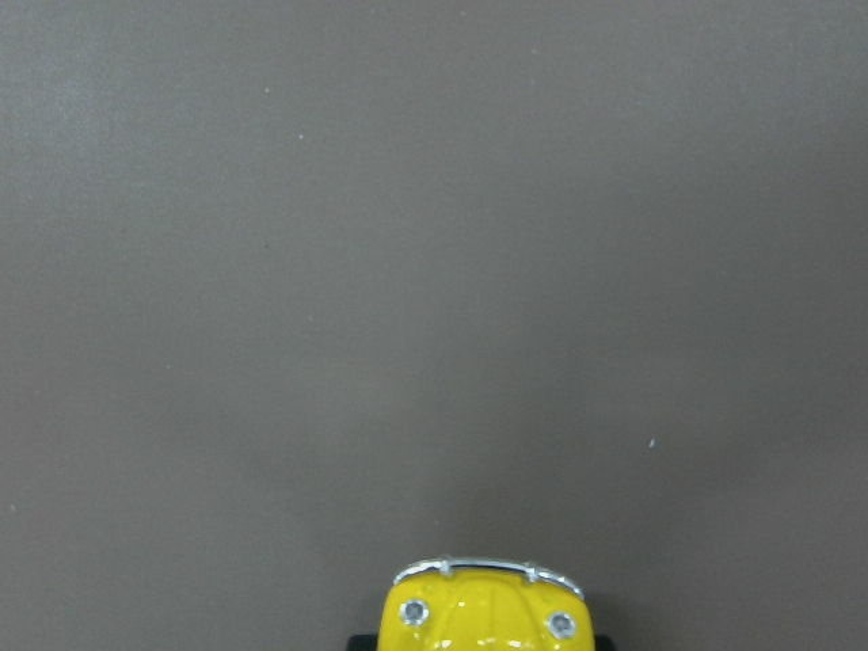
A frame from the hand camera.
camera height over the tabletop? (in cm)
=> 18.2 cm
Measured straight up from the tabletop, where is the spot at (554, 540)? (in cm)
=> 0.0 cm
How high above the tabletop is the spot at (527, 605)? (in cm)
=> 4.3 cm
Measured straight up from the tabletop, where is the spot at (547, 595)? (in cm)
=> 4.0 cm
